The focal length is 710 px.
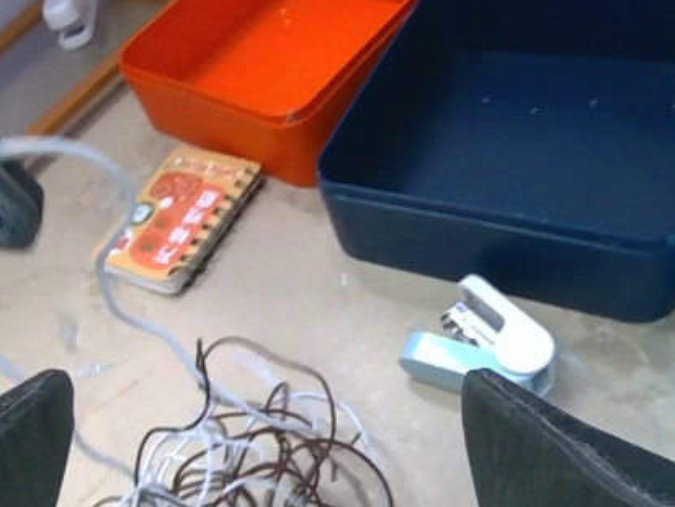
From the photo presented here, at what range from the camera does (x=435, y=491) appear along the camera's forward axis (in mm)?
316

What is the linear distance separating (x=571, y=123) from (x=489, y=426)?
339 millimetres

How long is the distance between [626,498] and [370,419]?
10.59 inches

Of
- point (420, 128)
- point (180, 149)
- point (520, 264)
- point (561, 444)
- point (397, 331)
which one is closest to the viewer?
point (561, 444)

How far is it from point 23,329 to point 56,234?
8.2cm

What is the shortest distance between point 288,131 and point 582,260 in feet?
0.61

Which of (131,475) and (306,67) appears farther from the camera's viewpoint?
(306,67)

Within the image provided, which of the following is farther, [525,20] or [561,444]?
[525,20]

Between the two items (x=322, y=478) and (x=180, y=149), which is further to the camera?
(x=180, y=149)

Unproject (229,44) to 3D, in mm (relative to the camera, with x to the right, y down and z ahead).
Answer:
(-89, -169, 586)

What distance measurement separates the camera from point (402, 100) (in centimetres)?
45.6

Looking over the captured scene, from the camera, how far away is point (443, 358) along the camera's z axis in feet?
1.09

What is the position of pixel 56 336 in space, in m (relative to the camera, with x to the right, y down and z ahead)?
(-0.179, 0.052, 0.434)

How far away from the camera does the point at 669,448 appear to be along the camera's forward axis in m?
0.30

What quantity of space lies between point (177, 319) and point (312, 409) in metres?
0.11

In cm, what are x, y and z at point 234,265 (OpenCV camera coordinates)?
(-6.4, 0.8, 43.3)

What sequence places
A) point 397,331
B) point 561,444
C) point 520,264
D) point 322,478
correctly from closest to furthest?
1. point 561,444
2. point 322,478
3. point 520,264
4. point 397,331

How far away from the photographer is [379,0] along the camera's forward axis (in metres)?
0.57

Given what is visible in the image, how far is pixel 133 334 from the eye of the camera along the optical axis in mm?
418

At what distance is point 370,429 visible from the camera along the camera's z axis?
343 mm

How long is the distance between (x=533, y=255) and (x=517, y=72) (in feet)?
0.59

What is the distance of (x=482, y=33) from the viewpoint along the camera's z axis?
1.590ft

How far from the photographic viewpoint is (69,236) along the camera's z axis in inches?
19.35
